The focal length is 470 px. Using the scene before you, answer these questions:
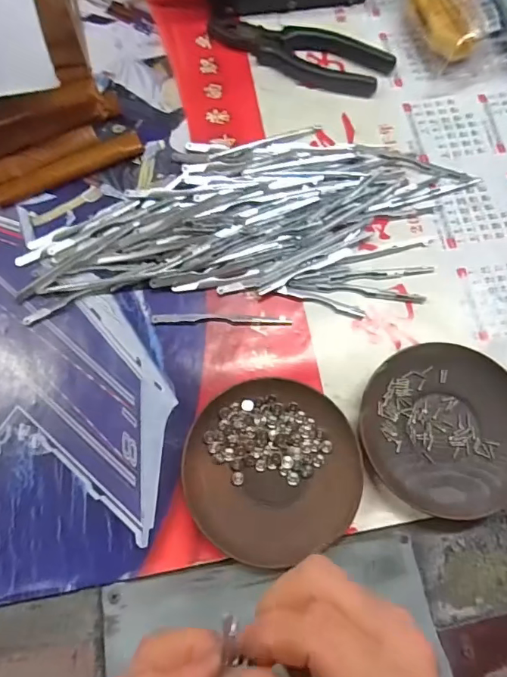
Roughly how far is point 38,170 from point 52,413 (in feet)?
0.659

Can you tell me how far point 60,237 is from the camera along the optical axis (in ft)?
1.202

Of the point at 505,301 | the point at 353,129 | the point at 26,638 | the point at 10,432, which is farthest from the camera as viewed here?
the point at 353,129

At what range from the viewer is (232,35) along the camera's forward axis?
431mm

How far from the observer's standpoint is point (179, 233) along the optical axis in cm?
36.2

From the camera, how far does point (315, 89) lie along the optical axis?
0.426 metres

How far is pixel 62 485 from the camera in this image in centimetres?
31.4

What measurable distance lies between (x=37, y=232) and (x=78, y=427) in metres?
0.160

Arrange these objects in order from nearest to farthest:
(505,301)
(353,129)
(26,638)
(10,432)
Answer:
(26,638) < (10,432) < (505,301) < (353,129)

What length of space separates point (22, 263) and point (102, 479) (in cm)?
17.5

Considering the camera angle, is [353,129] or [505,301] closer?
[505,301]

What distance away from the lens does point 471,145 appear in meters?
0.413

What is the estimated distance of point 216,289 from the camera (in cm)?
35.9

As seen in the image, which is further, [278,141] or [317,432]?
[278,141]

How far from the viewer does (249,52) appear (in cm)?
43.3

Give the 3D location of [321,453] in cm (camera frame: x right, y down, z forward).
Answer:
(4.6, 7.7, 31.6)

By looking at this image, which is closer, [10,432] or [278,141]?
[10,432]

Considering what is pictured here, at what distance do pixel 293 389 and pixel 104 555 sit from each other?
164 mm

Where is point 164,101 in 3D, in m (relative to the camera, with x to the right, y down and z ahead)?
(-0.078, -0.209, 0.415)

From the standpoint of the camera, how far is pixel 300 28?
42.5 centimetres

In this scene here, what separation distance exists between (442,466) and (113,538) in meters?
0.223

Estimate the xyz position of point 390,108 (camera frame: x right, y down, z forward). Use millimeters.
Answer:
(122, -205, 420)

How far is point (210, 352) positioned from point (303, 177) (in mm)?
163
